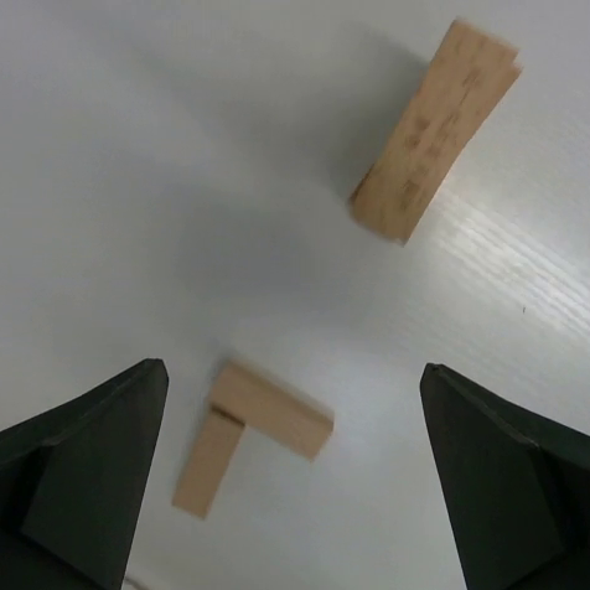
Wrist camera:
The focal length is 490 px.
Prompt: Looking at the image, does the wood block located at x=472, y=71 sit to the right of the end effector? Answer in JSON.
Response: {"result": true}

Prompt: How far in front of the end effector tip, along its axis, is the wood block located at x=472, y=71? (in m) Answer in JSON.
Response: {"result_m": 0.085}

